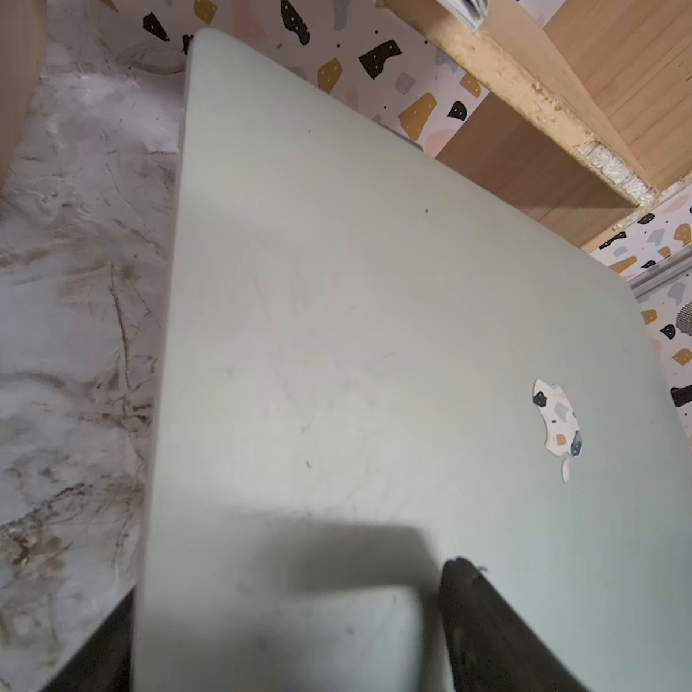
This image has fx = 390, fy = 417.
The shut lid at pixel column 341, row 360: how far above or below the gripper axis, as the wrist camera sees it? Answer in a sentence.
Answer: In the wrist camera image, the vertical offset of the shut lid at pixel column 341, row 360 from the gripper's pointing line is 1.7 in up.
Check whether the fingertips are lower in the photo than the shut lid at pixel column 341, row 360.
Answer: Yes.
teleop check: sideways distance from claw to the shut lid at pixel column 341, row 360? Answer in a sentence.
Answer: The lateral move that lines the hand up with the shut lid at pixel column 341, row 360 is 0.2 in to the right.
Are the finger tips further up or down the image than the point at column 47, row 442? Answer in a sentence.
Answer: In the image, the finger tips appear further down.
